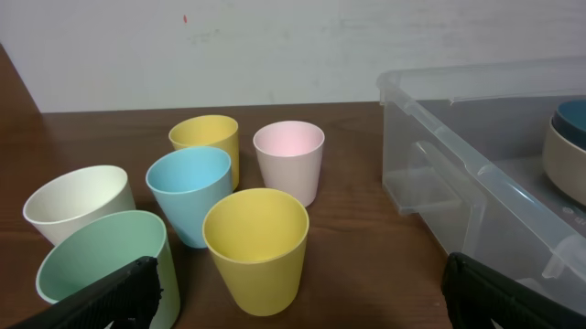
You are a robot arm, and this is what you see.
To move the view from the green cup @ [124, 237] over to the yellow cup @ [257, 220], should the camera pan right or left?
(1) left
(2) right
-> 2
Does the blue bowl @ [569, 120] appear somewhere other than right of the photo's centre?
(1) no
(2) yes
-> 1
